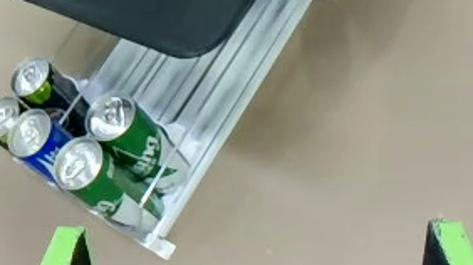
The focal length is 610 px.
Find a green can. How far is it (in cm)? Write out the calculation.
Location: (116, 121)
Edge pixels: (121, 161), (155, 123)
Span in pixels = sqrt((155 - 121)^2 + (161 - 123)^2) = 51 px
Actual span: about 4.8 cm
Depth = focal length * actual span / span in pixels = 610 * 4.8 / 51 = 57.4 cm
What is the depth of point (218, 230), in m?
0.603
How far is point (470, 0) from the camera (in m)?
0.674
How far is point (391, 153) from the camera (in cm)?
59.8
